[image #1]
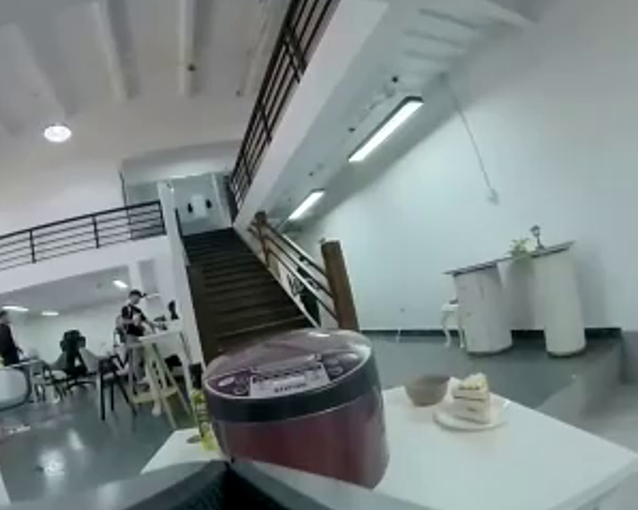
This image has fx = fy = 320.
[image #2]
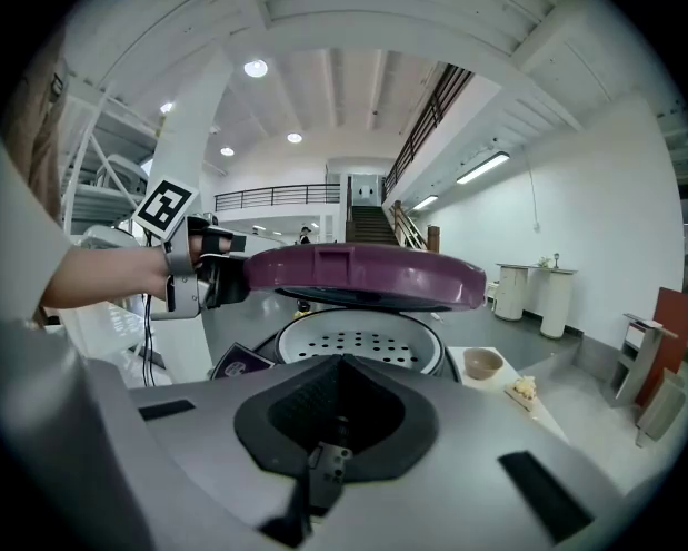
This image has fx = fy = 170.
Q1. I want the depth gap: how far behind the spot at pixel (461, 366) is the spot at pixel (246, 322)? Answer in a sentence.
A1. The additional distance from the camera to the spot at pixel (246, 322), beyond the spot at pixel (461, 366), is 1.53 metres.

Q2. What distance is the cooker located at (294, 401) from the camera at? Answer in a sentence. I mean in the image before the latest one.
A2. The distance between the lens and the cooker located at (294, 401) is 0.32 metres.

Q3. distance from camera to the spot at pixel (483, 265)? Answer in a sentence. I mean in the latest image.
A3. Judging by eye, the spot at pixel (483, 265) is 2.69 metres from the camera.

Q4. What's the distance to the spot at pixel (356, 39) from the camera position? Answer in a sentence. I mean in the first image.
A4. The spot at pixel (356, 39) appears at a camera distance of 2.19 metres.

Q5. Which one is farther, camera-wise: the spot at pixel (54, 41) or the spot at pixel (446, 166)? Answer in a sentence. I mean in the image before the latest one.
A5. Of the spot at pixel (54, 41) and the spot at pixel (446, 166), the one sitting further away is the spot at pixel (54, 41).

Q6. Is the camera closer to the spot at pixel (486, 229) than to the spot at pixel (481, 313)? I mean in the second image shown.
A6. No.

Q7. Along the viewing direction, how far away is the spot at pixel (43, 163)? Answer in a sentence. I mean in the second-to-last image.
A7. The distance from the camera to the spot at pixel (43, 163) is 5.65 metres.

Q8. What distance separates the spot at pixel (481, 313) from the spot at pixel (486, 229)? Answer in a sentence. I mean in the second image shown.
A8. The actual distance between the spot at pixel (481, 313) and the spot at pixel (486, 229) is close to 1.68 metres.

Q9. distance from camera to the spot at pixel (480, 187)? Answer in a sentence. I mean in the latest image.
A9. Measured from the camera, the spot at pixel (480, 187) is 2.53 metres away.

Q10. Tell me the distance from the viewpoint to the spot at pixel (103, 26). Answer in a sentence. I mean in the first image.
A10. Looking through the camera, the spot at pixel (103, 26) is about 4.36 metres away.

